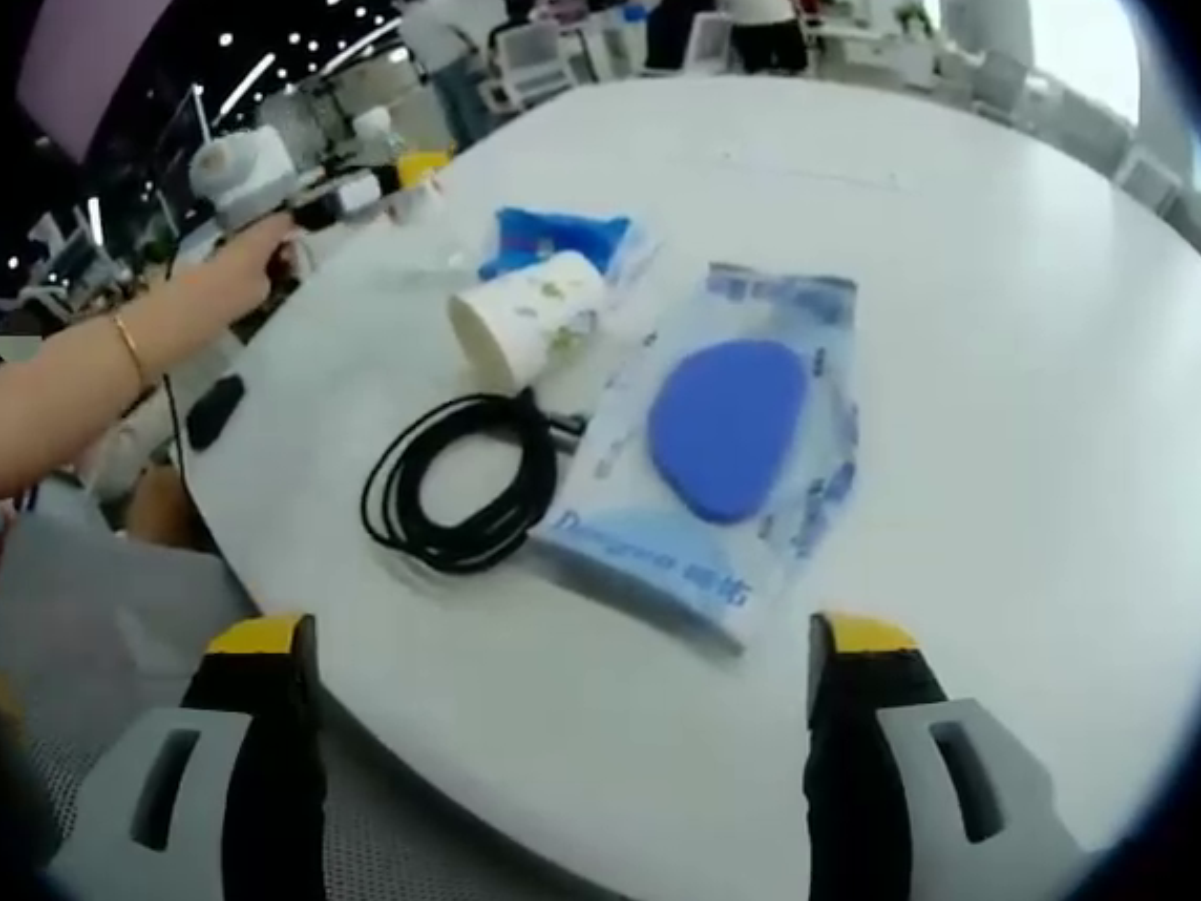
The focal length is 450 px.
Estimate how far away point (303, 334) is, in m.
0.44
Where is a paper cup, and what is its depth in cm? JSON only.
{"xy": [519, 324], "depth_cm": 23.1}
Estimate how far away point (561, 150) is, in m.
0.56
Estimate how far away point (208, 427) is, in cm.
36.6
